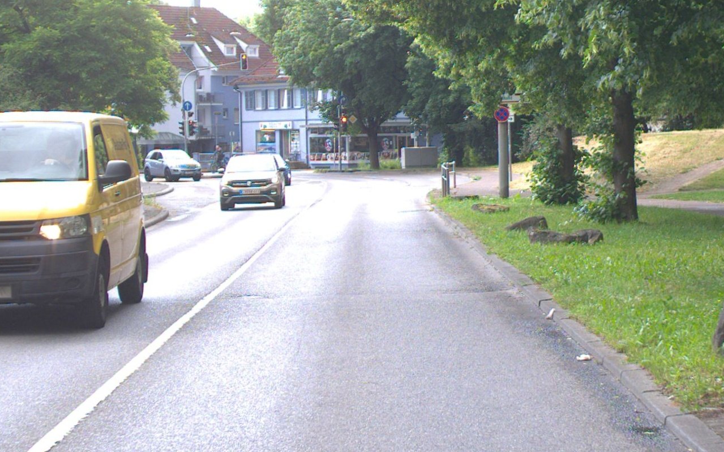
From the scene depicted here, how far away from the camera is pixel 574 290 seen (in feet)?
63.3

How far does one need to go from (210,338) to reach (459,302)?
13.0 ft

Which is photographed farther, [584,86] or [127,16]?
[127,16]

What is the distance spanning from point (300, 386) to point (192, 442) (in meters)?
2.48

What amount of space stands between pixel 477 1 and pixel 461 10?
183 cm

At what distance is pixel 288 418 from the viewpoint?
11.3 m

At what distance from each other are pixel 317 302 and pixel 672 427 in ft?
28.9

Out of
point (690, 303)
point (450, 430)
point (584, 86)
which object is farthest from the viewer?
point (584, 86)

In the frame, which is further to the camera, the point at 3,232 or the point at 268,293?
the point at 268,293

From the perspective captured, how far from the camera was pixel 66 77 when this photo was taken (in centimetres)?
4910

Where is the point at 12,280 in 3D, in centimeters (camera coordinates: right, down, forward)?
(-306, 47, 1704)

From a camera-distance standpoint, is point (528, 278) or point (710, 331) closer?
point (710, 331)

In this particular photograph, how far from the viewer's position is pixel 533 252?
25.2 m

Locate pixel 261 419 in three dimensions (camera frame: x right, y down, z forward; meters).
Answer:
(-0.58, 1.11, 11.27)

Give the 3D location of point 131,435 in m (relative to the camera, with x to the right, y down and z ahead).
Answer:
(-1.27, 1.15, 10.72)

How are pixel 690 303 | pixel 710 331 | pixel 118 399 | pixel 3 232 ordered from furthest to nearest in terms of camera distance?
pixel 3 232 > pixel 690 303 > pixel 710 331 > pixel 118 399

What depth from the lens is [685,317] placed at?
49.8 feet

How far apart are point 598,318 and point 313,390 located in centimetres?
451

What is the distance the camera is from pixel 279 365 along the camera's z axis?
14.1 meters

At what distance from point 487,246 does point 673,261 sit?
692 centimetres

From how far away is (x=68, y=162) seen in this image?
63.1 ft

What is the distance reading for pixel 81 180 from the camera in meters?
17.7

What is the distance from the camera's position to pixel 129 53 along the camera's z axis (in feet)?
163
